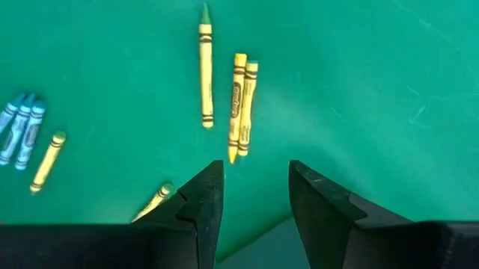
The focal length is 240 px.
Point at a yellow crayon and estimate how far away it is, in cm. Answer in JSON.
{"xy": [240, 57], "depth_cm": 17.6}
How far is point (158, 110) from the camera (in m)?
0.203
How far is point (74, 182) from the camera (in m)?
0.243
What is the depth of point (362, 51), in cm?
17.1
